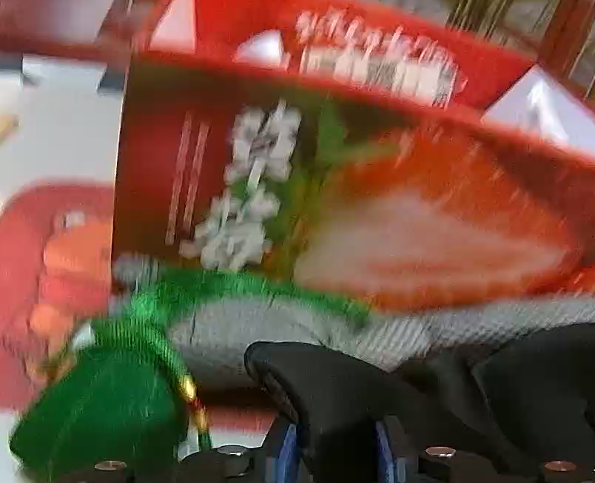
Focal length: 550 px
<question>Find the distance between the surface at (263, 170) and the camera.
1) 11.2 cm
2) 23.4 cm</question>
<answer>2</answer>
<question>Depth reading at the surface at (522, 393)?
1) 53.6 cm
2) 19.7 cm
3) 32.5 cm</question>
<answer>2</answer>
<question>Which has more distance from the camera: the surface at (36, 94) or the surface at (219, 308)?
1) the surface at (219, 308)
2) the surface at (36, 94)</question>
<answer>2</answer>
<question>Which is closer to the camera if you compare the surface at (33, 129) and the surface at (428, 464)?
1) the surface at (428, 464)
2) the surface at (33, 129)</question>
<answer>1</answer>
<question>Under 50 cm from the camera, the surface at (168, 123)?
1) Yes
2) No</question>
<answer>1</answer>
<question>how far is the surface at (168, 123) from the surface at (219, 308) in real life
1) 15.5 cm
2) 59.9 cm
3) 7.9 cm
4) 30.4 cm</question>
<answer>3</answer>
<question>How far apart are the surface at (428, 464) and the surface at (522, 393) in real space, point to point?
1) 11.6 cm
2) 23.5 cm
3) 5.7 cm</question>
<answer>1</answer>
